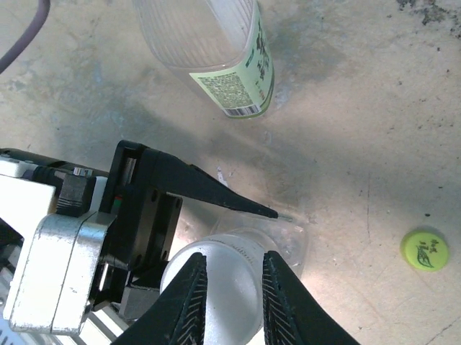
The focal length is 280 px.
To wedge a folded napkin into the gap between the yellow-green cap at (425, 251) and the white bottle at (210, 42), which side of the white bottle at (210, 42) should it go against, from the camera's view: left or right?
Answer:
Right
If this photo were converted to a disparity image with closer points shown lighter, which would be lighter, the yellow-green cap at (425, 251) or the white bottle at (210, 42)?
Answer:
The white bottle
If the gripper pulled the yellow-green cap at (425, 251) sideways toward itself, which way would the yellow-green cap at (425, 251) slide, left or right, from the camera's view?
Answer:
Left
